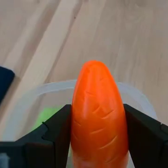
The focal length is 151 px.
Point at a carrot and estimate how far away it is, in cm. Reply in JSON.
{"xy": [97, 112], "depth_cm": 8.4}
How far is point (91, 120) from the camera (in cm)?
8.4
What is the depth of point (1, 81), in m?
0.23
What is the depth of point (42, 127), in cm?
6.9
